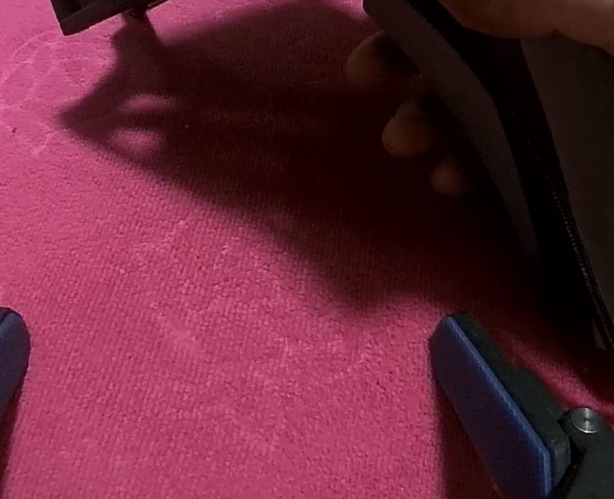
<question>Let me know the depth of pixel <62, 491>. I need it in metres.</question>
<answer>Around 0.088 metres.</answer>
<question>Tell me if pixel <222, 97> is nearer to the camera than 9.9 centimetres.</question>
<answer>no</answer>
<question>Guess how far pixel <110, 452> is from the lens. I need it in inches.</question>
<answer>Roughly 3.7 inches from the viewpoint.</answer>
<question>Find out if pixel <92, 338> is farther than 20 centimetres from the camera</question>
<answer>no</answer>
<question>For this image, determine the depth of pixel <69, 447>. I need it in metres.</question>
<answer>That's 0.093 metres.</answer>
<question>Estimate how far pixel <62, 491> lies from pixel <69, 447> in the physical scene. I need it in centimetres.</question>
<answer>Best guess: 1.1 centimetres.</answer>
